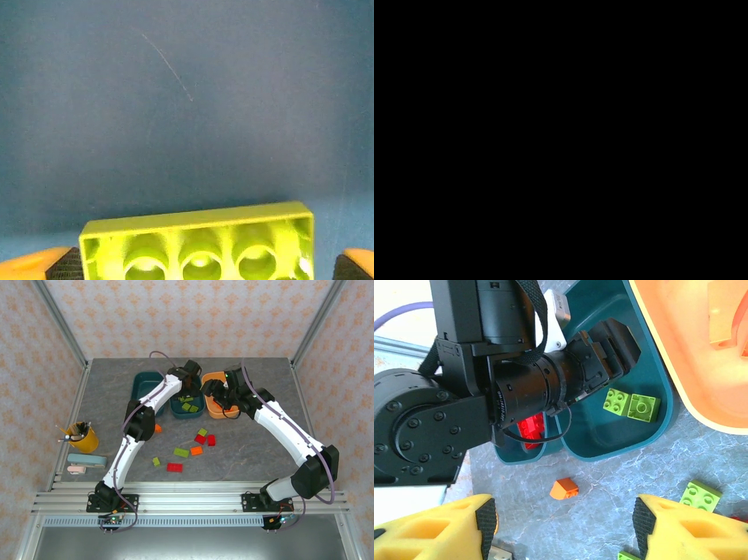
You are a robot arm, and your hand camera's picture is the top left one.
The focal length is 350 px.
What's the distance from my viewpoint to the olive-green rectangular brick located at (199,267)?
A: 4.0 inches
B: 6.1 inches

A

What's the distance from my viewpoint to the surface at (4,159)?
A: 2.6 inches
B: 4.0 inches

B

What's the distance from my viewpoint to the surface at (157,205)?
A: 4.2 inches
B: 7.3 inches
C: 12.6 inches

A

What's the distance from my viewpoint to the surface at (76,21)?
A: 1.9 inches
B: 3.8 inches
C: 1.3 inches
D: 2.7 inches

B

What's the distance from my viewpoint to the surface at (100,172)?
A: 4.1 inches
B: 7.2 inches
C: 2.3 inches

A

